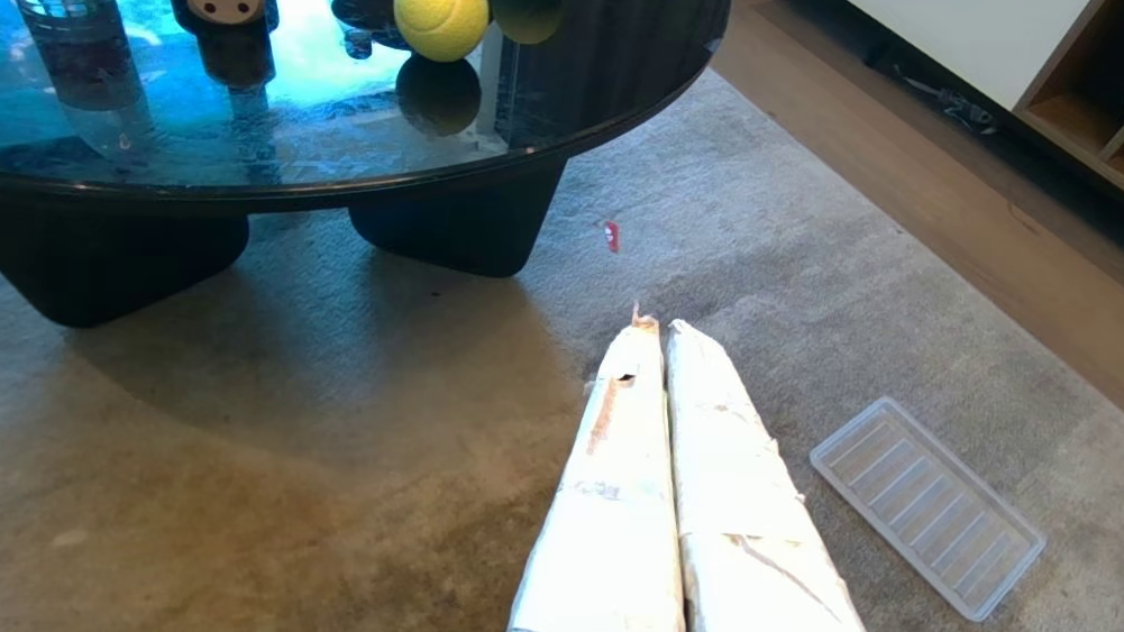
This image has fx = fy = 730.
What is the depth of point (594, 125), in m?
0.526
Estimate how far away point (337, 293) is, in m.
0.939
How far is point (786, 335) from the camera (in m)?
1.057
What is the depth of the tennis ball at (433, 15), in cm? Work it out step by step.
True span ≈ 6.5 cm
Endpoints: (394, 15), (489, 15)
Span in the image = 489 − 394 = 95 px
Depth = focal length × true span ÷ span in the image = 730 × 6.5 ÷ 95 = 49.9 cm
